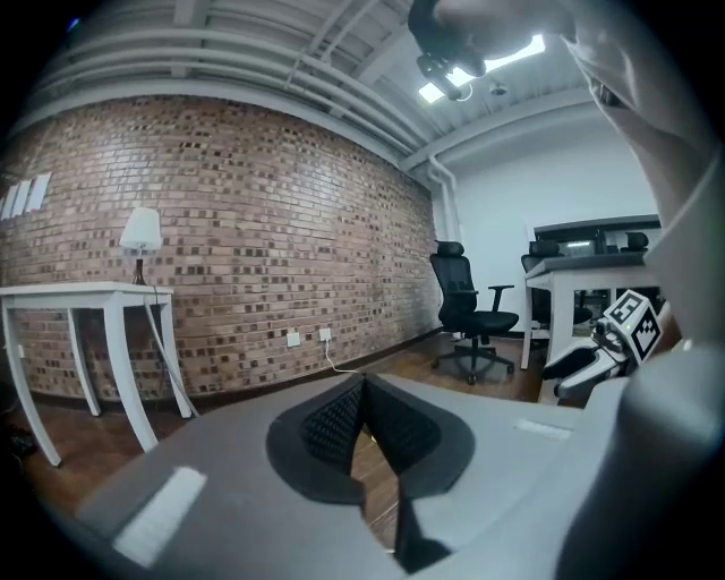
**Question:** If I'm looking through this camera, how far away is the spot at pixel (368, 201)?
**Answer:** 168 centimeters

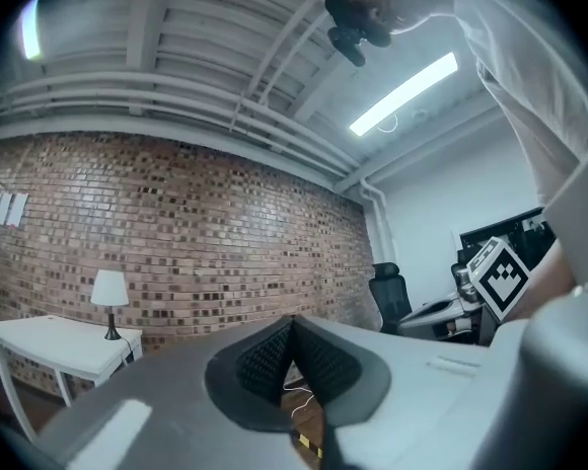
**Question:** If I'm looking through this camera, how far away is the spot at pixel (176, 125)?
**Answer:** 117 centimeters

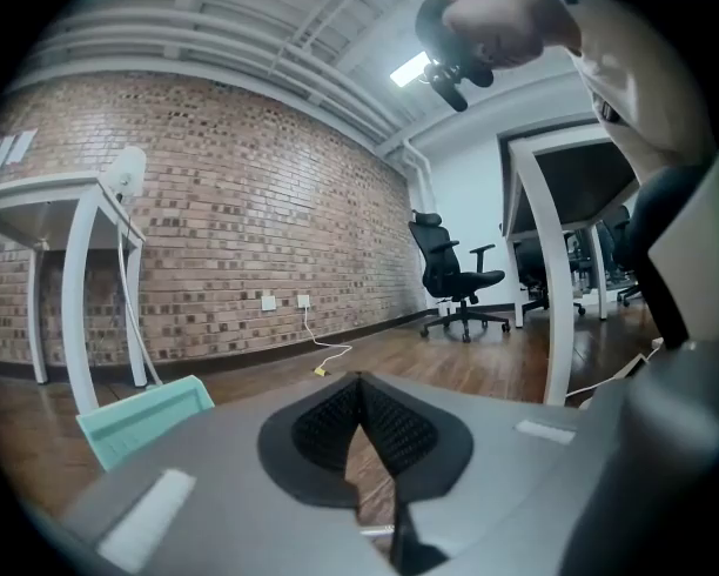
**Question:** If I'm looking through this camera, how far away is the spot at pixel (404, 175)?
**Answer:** 276 centimeters

